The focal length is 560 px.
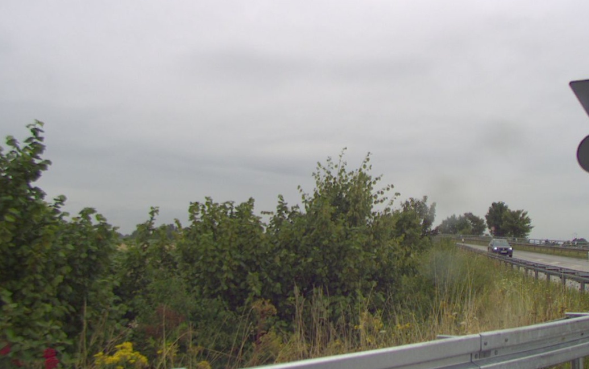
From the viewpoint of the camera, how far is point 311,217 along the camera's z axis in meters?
9.75

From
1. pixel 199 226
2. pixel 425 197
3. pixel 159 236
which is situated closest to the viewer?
pixel 199 226

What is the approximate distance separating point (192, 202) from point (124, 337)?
8.59 ft

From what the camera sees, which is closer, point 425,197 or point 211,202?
point 211,202

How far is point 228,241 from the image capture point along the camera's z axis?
8392mm

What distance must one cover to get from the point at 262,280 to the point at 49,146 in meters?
3.43

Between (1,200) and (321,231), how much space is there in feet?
14.2

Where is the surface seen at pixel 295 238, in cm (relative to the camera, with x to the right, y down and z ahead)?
(2, 79, 857)

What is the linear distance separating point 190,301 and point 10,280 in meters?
2.16

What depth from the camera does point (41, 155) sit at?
6.22 m

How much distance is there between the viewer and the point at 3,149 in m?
6.43

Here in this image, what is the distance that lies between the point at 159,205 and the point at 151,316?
2819 millimetres

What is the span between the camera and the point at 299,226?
10099mm

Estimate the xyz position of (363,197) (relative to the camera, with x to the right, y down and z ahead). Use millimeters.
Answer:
(1221, 217, 9839)

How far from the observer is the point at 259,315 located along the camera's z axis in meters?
7.75

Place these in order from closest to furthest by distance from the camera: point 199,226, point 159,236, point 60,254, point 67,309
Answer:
1. point 60,254
2. point 67,309
3. point 199,226
4. point 159,236

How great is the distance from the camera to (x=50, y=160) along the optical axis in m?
6.23

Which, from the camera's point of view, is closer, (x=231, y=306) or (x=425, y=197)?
(x=231, y=306)

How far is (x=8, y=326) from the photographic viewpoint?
551cm

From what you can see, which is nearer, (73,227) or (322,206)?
(73,227)

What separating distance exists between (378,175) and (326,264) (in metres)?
2.42

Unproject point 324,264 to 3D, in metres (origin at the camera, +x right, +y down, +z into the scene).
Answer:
(0.47, 1.17, 8.53)

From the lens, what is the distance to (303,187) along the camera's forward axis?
10.1m
